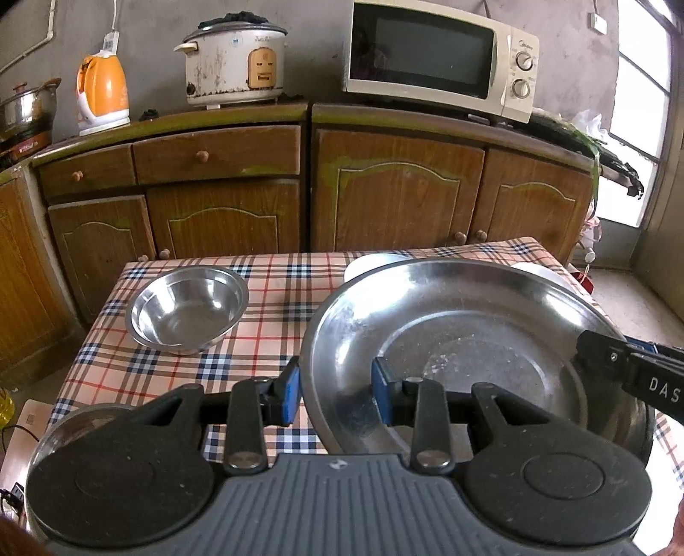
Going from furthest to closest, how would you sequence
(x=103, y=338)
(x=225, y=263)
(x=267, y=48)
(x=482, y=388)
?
(x=267, y=48) > (x=225, y=263) > (x=103, y=338) > (x=482, y=388)

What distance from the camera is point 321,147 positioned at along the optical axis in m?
0.599

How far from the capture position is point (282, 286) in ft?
1.633

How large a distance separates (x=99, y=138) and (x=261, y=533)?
2.706 ft

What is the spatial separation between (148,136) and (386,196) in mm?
545

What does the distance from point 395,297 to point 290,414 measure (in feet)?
0.415

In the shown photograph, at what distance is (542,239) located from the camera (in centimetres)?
74.5

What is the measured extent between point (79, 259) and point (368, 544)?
1006 millimetres

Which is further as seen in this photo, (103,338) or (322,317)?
(103,338)

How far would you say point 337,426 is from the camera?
0.425 ft

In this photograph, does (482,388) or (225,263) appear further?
(225,263)

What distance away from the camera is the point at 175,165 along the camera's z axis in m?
0.569

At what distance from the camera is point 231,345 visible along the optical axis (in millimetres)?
393

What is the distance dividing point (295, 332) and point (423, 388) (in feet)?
1.110

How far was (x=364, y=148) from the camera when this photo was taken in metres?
0.605

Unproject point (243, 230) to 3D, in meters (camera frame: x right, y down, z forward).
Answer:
(-0.225, -0.143, 0.701)

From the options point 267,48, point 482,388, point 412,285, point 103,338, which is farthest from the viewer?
point 267,48

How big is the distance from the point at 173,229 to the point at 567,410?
0.793 metres

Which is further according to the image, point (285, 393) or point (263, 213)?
point (263, 213)

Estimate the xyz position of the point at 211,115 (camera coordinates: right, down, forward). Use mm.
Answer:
(-264, -361, 538)

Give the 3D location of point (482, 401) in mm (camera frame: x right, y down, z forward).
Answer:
(42, 32, 84)

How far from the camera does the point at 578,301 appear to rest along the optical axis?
0.600 ft

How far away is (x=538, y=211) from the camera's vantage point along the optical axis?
27.40 inches
